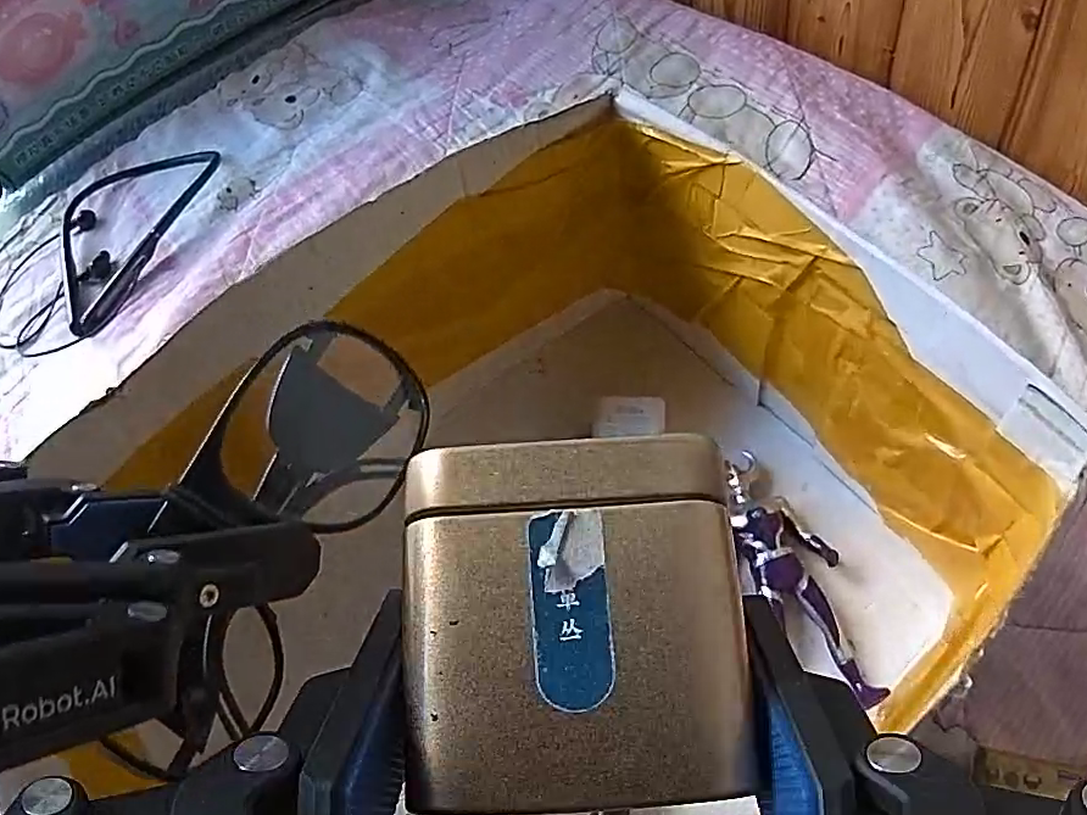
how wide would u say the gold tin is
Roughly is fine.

4 cm

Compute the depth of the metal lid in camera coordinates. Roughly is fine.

10 cm

